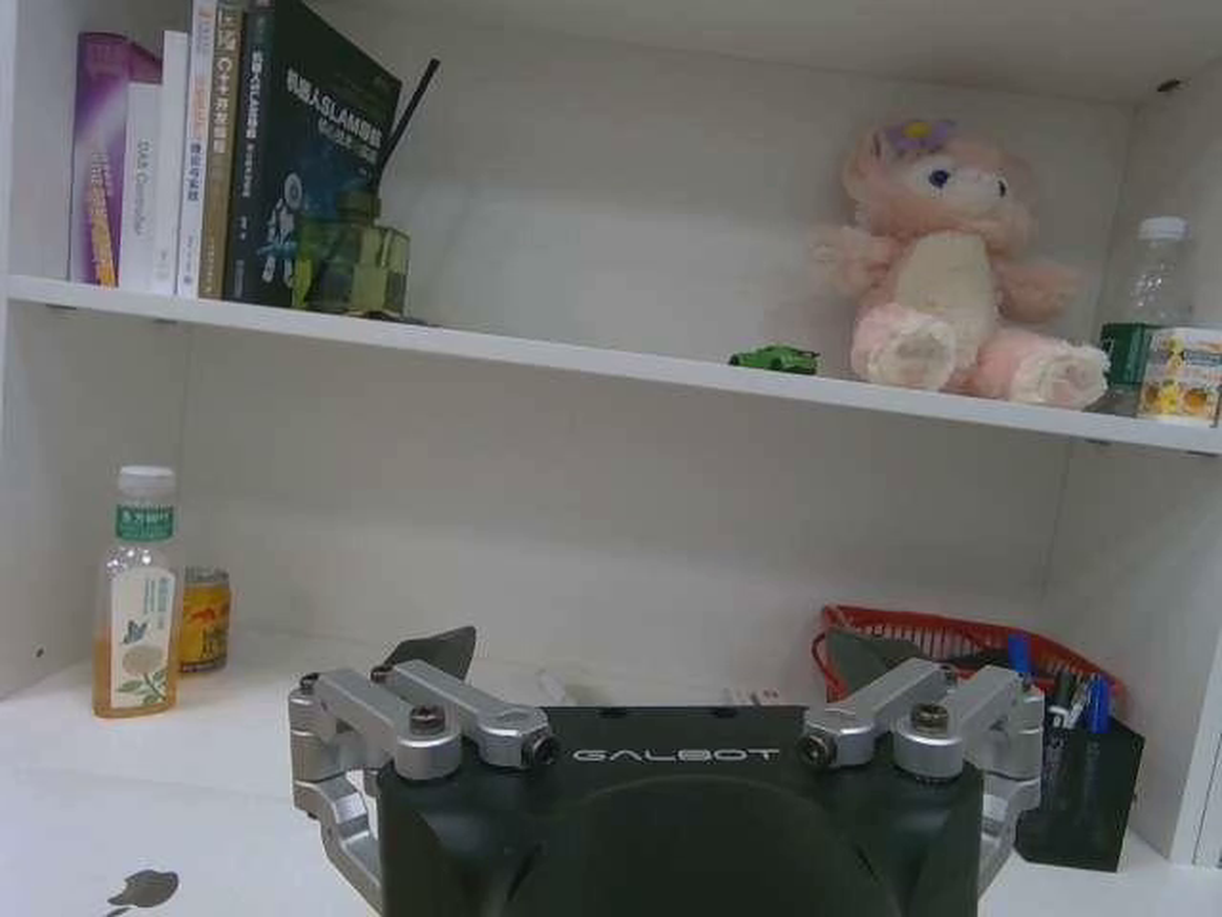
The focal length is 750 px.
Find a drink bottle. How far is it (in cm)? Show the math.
Position in the image: (140, 587)
Endpoints: (133, 715), (146, 467)
Span in the image = sqrt((146 - 133)^2 + (715 - 467)^2) = 248 px
Real span: about 20.6 cm
Depth = focal length * real span / span in the image = 750 * 20.6 / 248 = 62.3 cm
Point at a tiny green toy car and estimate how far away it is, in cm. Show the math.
Position in the image: (776, 360)
Endpoints: (737, 352), (818, 363)
Span in the image = sqrt((818 - 737)^2 + (363 - 352)^2) = 82 px
Real span: about 7.2 cm
Depth = focal length * real span / span in the image = 750 * 7.2 / 82 = 65.9 cm
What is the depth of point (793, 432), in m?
0.813
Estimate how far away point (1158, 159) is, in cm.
72.6
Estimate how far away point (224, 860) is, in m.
0.454
